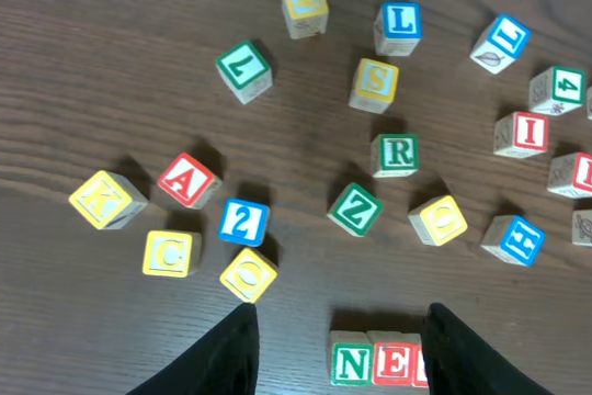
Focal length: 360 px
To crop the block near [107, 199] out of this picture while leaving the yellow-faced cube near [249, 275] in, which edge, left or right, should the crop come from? Left.
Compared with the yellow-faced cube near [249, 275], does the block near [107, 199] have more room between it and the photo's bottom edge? Yes.
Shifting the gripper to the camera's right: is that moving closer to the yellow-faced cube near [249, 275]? No.
